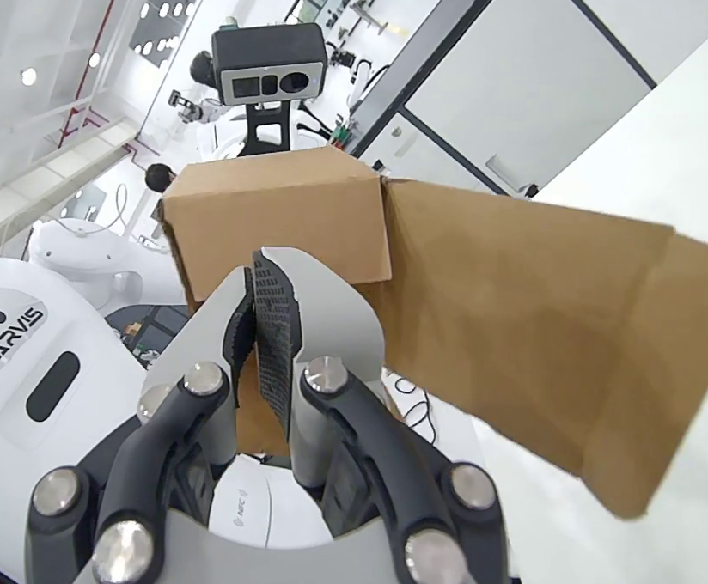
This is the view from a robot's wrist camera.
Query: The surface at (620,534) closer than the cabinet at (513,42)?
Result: Yes
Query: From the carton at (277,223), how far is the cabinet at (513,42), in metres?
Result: 0.946 m
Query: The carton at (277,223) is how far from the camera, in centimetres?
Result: 16.1 cm
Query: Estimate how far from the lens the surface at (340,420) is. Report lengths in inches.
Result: 3.2 in
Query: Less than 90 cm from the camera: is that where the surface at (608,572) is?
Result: Yes
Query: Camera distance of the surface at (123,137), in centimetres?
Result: 597.4 cm
